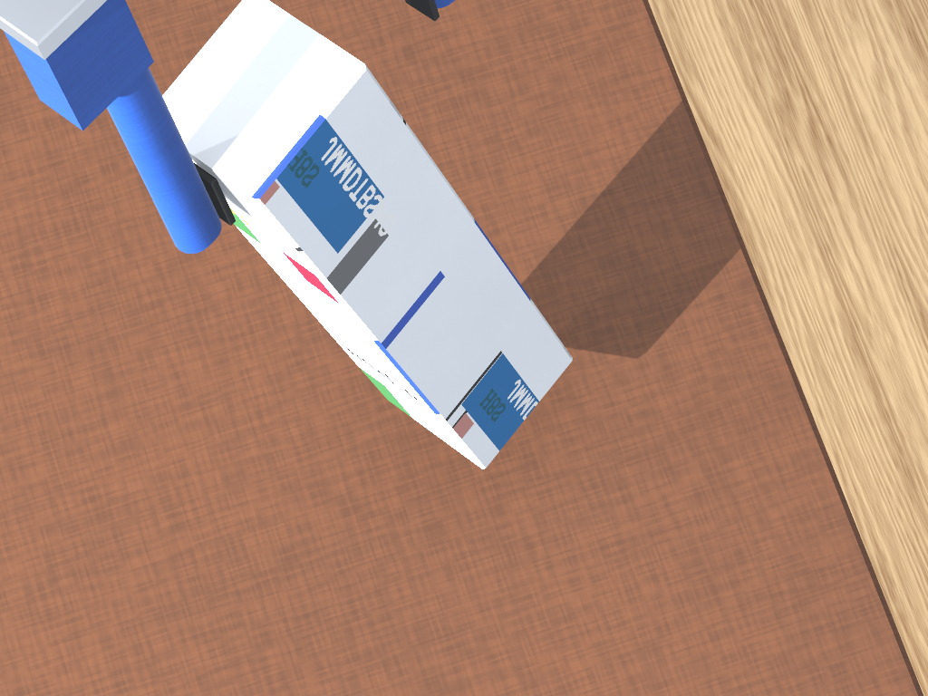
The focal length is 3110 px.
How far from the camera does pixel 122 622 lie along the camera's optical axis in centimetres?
90.3

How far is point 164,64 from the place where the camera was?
96.2 centimetres

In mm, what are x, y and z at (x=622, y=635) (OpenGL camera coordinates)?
(46, -84, -902)

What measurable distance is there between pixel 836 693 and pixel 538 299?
0.148m

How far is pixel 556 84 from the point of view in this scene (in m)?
0.960

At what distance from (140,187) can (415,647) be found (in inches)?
6.58

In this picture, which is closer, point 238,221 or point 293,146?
point 293,146

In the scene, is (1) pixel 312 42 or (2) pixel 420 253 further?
(2) pixel 420 253

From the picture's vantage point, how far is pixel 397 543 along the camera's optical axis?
2.989 ft

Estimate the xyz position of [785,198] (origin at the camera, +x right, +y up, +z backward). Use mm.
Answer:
(201, 93, -1941)

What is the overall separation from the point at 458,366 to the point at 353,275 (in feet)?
0.247

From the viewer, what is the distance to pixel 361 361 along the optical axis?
86.9 centimetres

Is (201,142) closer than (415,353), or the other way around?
(201,142)

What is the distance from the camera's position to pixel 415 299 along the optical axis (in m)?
0.808

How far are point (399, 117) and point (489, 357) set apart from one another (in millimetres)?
119

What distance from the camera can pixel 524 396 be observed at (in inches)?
34.81

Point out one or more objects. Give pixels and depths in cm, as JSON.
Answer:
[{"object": "box", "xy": [365, 227], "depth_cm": 77.1}]

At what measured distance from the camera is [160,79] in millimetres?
961
